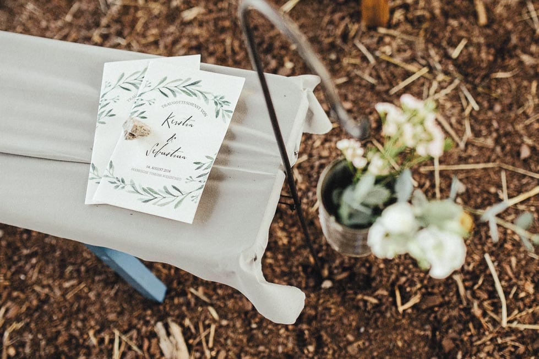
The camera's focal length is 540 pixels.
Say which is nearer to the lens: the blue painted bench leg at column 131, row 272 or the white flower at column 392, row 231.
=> white flower
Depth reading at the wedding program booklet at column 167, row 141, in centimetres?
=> 71.5
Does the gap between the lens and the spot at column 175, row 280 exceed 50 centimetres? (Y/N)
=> Y
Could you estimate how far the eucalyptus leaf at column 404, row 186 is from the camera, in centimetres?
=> 81.7
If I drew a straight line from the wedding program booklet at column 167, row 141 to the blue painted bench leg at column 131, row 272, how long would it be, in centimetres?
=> 32.6
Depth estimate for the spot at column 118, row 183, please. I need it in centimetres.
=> 69.3
